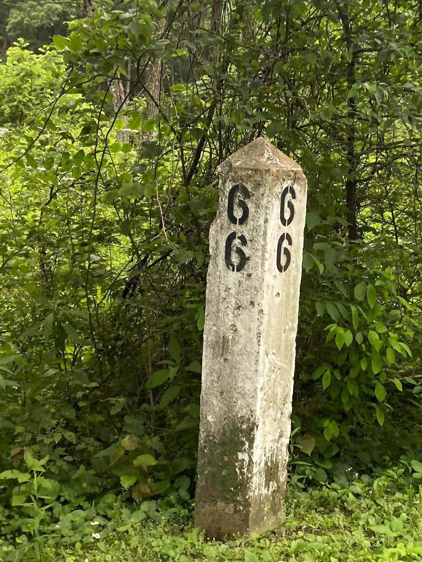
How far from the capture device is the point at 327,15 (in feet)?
13.8

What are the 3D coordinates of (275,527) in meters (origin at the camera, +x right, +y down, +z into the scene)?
(0.30, 1.13, 3.75)

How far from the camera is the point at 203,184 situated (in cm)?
453

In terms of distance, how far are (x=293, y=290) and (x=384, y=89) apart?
1034 mm

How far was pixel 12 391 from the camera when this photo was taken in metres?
4.44

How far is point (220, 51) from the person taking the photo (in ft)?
14.2

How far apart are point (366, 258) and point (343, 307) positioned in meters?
0.35

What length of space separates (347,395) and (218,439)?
0.88m

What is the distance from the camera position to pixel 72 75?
435 centimetres

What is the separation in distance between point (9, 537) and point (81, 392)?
98 centimetres

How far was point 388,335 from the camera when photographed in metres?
4.04

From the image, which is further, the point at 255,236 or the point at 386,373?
the point at 386,373

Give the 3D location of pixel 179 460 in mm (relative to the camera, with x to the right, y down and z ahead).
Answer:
(-153, 917, 4205)

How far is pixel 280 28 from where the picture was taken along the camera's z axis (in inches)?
168

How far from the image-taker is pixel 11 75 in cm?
1898

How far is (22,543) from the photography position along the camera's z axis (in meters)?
3.62

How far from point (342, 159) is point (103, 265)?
4.74ft

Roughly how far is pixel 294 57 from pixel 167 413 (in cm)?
201

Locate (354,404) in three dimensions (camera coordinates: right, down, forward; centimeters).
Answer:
(80, 68, 450)

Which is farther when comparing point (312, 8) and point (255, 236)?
point (312, 8)
